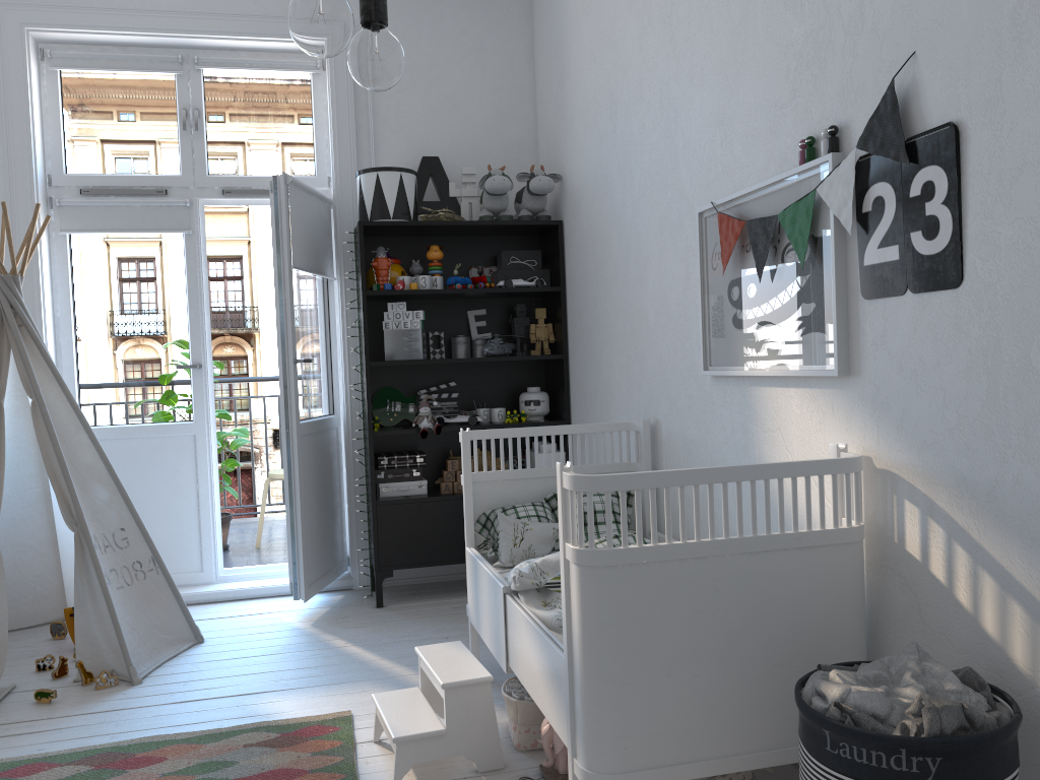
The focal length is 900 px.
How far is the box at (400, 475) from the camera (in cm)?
410.9
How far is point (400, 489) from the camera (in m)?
4.085
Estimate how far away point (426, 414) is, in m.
3.891
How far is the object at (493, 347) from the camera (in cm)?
416.5
